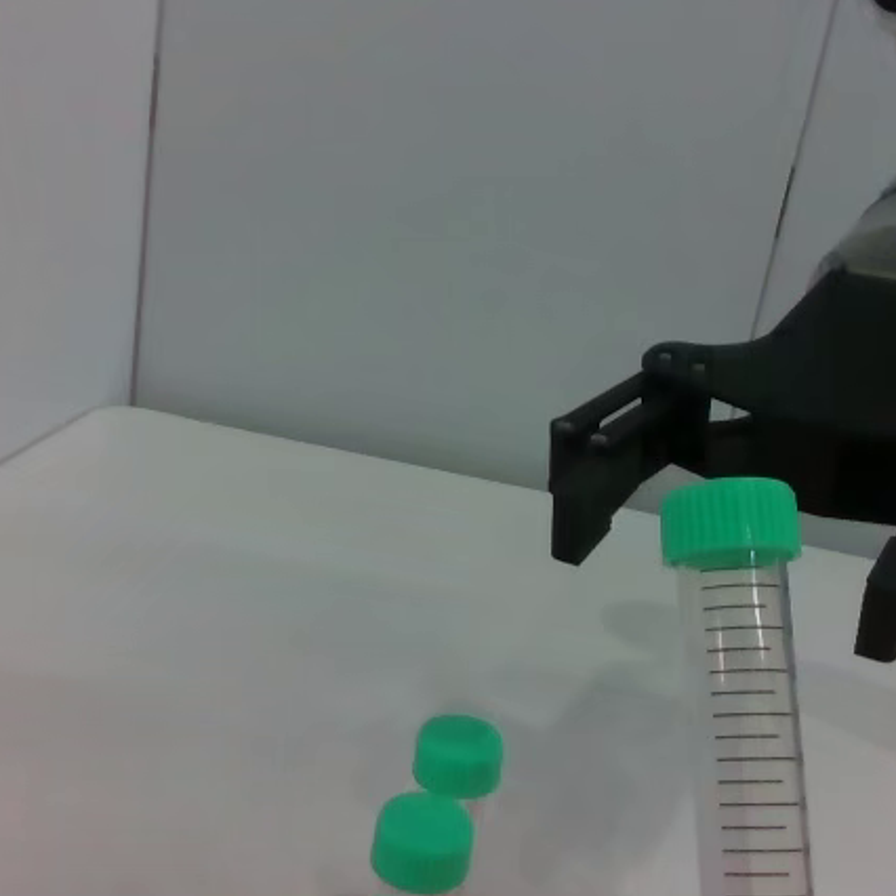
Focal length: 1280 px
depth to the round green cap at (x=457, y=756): 12 inches.
